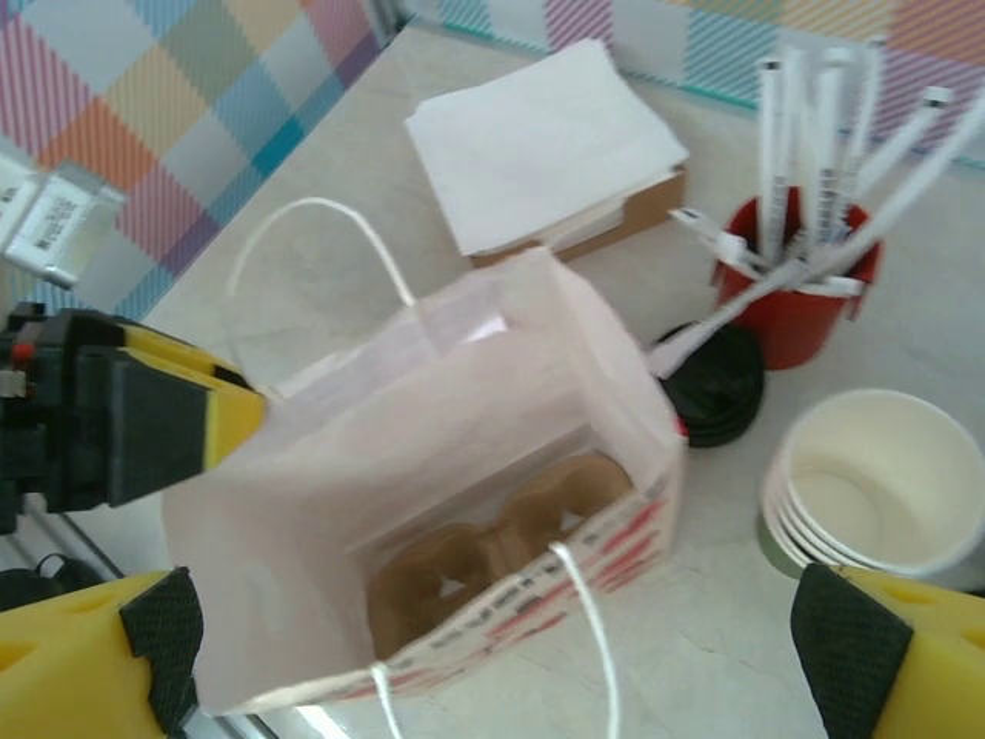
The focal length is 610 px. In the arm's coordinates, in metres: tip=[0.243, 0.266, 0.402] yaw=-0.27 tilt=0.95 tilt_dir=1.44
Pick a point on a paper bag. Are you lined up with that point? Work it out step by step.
Paper bag: at (464, 399)
Where the gripper would land, going straight down: (596, 666)
Error right in the image: about -0.064 m
Error up in the image: about 0.147 m
Image right, in the arm's axes = (cos(yaw), sin(yaw)) = (cos(-0.27), sin(-0.27)) = (0.964, -0.267)
Image up, in the arm's axes = (-sin(yaw), cos(yaw)) = (0.267, 0.964)
Move = error right * image right + error up * image up = -0.064 * (0.964, -0.267) + 0.147 * (0.267, 0.964) = (-0.022, 0.159) m
Target = tip + move = (0.243, 0.266) + (-0.022, 0.159) = (0.221, 0.425) m
Distance to move = sqrt((-0.022)^2 + 0.159^2) = 0.161 m
Lined up (within 0.02 m)? 0.161 >= 0.02, so no
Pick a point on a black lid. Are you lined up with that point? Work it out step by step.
Black lid: at (714, 387)
Where the gripper would land, going straight down: (596, 666)
Error right in the image: about 0.107 m
Error up in the image: about 0.188 m
Image right, in the arm's axes = (cos(yaw), sin(yaw)) = (cos(-0.27), sin(-0.27)) = (0.964, -0.267)
Image up, in the arm's axes = (-sin(yaw), cos(yaw)) = (0.267, 0.964)
Move = error right * image right + error up * image up = 0.107 * (0.964, -0.267) + 0.188 * (0.267, 0.964) = (0.153, 0.153) m
Target = tip + move = (0.243, 0.266) + (0.153, 0.153) = (0.396, 0.419) m
Distance to move = sqrt(0.153^2 + 0.153^2) = 0.216 m
Lined up (within 0.02 m)? 0.216 >= 0.02, so no
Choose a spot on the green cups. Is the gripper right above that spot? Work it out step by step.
Green cups: at (871, 464)
Where the gripper would land, going straight down: (596, 666)
Error right in the image: about 0.165 m
Error up in the image: about 0.097 m
Image right, in the arm's axes = (cos(yaw), sin(yaw)) = (cos(-0.27), sin(-0.27)) = (0.964, -0.267)
Image up, in the arm's axes = (-sin(yaw), cos(yaw)) = (0.267, 0.964)
Move = error right * image right + error up * image up = 0.165 * (0.964, -0.267) + 0.097 * (0.267, 0.964) = (0.185, 0.049) m
Target = tip + move = (0.243, 0.266) + (0.185, 0.049) = (0.428, 0.315) m
Distance to move = sqrt(0.185^2 + 0.049^2) = 0.191 m
Lined up (within 0.02 m)? 0.191 >= 0.02, so no
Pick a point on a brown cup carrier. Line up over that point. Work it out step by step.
Brown cup carrier: at (476, 562)
Where the gripper would land, going straight down: (596, 666)
Error right in the image: about -0.083 m
Error up in the image: about 0.071 m
Image right, in the arm's axes = (cos(yaw), sin(yaw)) = (cos(-0.27), sin(-0.27)) = (0.964, -0.267)
Image up, in the arm's axes = (-sin(yaw), cos(yaw)) = (0.267, 0.964)
Move = error right * image right + error up * image up = -0.083 * (0.964, -0.267) + 0.071 * (0.267, 0.964) = (-0.061, 0.091) m
Target = tip + move = (0.243, 0.266) + (-0.061, 0.091) = (0.182, 0.357) m
Distance to move = sqrt((-0.061)^2 + 0.091^2) = 0.110 m
Lined up before moving (within 0.02 m)? 0.110 >= 0.02, so no
